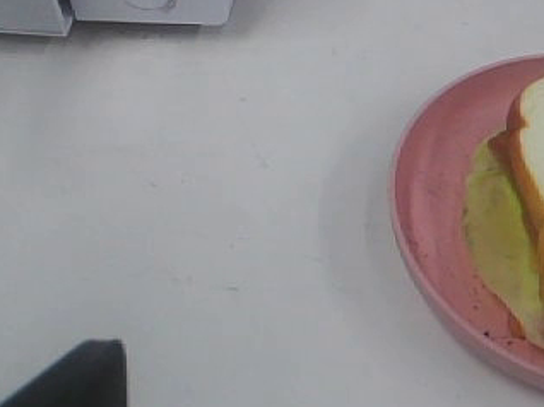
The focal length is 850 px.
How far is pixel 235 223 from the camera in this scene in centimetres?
44.3

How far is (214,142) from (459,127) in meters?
0.14

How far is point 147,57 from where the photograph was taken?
1.739ft

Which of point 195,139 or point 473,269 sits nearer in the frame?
point 473,269

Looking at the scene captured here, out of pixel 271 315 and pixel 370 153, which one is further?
pixel 370 153

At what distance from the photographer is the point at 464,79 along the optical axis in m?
0.45

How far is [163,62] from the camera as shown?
0.53 metres

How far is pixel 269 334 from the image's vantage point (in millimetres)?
401

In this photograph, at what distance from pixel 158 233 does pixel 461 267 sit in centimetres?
15.4

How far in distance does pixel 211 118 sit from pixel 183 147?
0.084ft

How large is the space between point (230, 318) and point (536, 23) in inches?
10.94

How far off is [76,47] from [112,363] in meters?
0.45

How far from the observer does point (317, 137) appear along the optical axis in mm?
477

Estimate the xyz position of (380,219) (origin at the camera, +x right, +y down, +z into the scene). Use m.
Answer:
(0.056, 0.008, 0.437)

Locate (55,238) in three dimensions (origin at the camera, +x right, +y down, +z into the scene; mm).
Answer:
(-107, 17, 447)

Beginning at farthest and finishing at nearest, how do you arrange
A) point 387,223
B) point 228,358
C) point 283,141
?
point 283,141 → point 387,223 → point 228,358

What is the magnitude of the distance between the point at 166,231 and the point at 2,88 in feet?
0.50

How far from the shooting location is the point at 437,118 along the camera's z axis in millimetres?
445

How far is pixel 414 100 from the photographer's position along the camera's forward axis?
0.49 meters

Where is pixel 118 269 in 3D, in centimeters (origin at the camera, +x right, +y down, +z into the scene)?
(-7.4, 3.2, 43.1)

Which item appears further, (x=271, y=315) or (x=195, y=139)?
(x=195, y=139)

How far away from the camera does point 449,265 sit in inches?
15.81

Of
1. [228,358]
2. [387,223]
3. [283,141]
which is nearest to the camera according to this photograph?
[228,358]
